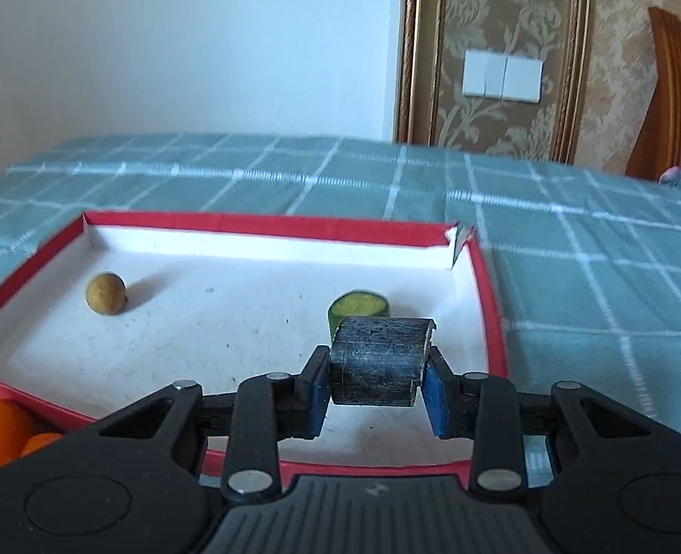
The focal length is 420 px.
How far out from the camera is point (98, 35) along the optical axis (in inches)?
27.13

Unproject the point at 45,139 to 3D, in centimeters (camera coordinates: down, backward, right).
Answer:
(-30.9, -79.1, -71.2)

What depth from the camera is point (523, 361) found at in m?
0.23

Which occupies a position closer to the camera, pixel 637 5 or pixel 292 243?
pixel 292 243

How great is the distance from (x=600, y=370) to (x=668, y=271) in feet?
0.59

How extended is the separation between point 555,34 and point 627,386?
30.60 inches

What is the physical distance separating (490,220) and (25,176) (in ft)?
2.12

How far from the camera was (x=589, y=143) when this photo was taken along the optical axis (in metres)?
0.86

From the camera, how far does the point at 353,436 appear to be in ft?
0.62

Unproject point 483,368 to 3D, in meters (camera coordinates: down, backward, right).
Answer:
(0.046, -0.202, 0.071)

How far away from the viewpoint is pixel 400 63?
700 mm

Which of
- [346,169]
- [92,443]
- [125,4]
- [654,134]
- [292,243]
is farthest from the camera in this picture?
[654,134]

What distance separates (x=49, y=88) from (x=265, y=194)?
751 mm

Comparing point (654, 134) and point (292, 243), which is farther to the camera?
point (654, 134)

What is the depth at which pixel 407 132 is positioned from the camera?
770 millimetres

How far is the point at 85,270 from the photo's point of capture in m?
0.30

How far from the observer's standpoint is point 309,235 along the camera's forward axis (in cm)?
30.3

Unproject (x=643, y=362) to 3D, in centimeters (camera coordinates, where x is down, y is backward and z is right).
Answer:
(5.8, -21.8, 19.2)

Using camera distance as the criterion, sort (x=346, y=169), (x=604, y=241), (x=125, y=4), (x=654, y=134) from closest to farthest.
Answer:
(x=604, y=241), (x=346, y=169), (x=125, y=4), (x=654, y=134)

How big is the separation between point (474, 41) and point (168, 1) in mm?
618

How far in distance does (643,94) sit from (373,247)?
0.98 meters

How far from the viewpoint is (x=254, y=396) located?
86 mm
